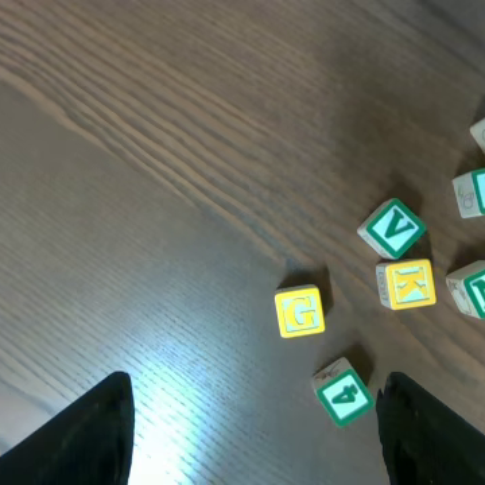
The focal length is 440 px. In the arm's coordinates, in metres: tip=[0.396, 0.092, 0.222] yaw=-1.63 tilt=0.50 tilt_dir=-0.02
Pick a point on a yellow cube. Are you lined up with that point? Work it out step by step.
Yellow cube: at (298, 301)
Going straight down, the gripper lands at: (256, 302)
Error right in the picture ≈ 0.028 m
Error up in the picture ≈ 0.004 m
Picture right, in the arm's axes = (cos(yaw), sin(yaw)) = (cos(-1.63), sin(-1.63)) = (-0.059, -0.998)
Picture up, in the arm's axes = (-sin(yaw), cos(yaw)) = (0.998, -0.059)
Move = error right × picture right + error up × picture up = 0.028 × (-0.059, -0.998) + 0.004 × (0.998, -0.059) = (0.002, -0.028) m
Target = tip + move = (0.396, 0.092) + (0.002, -0.028) = (0.398, 0.064) m
Distance to move = √(0.002² + (-0.028)²) = 0.028 m
Lined up (within 0.02 m)? 0.028 ≥ 0.02, so no
